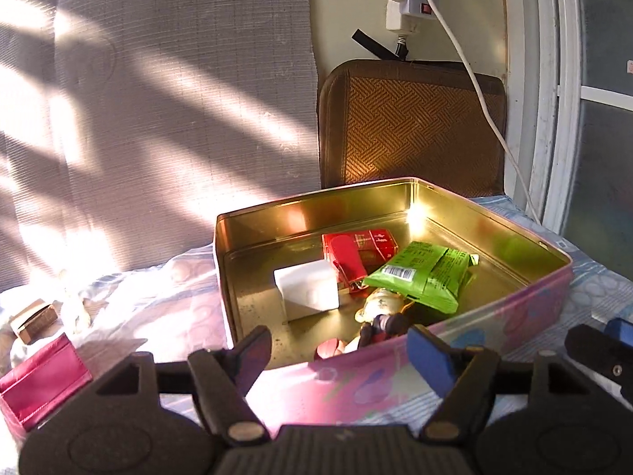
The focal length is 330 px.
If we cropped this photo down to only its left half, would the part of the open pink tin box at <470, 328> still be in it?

No.

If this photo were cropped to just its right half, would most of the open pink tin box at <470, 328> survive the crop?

Yes.

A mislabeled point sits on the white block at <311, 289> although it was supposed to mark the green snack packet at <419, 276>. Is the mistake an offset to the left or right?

Left.

